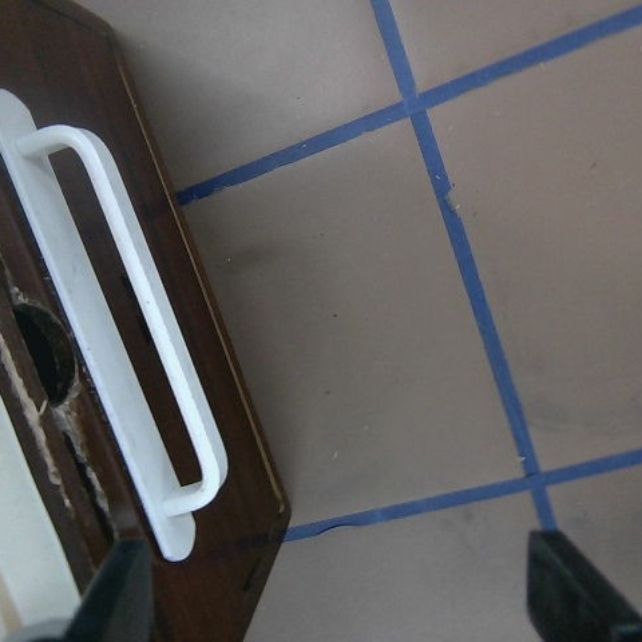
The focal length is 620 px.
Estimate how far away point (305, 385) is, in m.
0.412
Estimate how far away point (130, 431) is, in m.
0.256
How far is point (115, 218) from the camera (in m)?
0.241
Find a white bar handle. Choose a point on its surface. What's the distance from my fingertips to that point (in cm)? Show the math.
Where the fingertips would meet: pixel (335, 547), depth: about 16.0 cm
White bar handle: pixel (26, 146), depth: about 24.0 cm
Ahead = object depth - fingertip depth = 24.0 - 16.0 = 8.0 cm
Right of the fingertips: about -11.4 cm
Down from the fingertips: about -12.6 cm
Total distance = sqrt(ahead^2 + right^2 + down^2) = sqrt(8.0^2 + (-11.4)^2 + (-12.6)^2) = 18.8 cm
